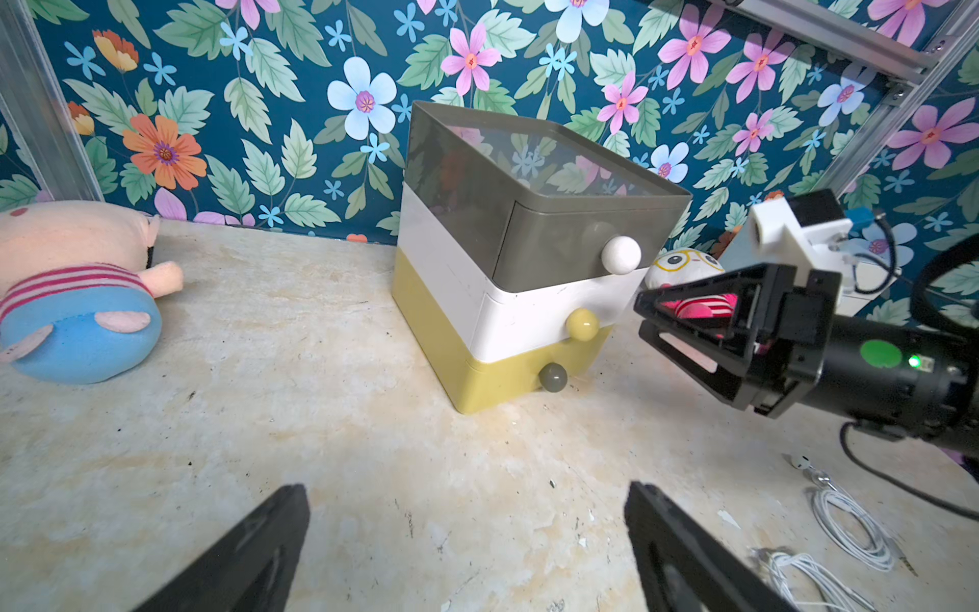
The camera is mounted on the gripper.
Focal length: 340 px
> A list of the two items meant to run from left to right was accidentally written right to left. Which item heads that mistaken list, the pig plush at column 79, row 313 or the yellow knob?
(1) the yellow knob
(2) the pig plush
1
> Cropping steadily from the right border, which object starts losing pixels first: the yellow knob or the pig plush?
(1) the yellow knob
(2) the pig plush
1
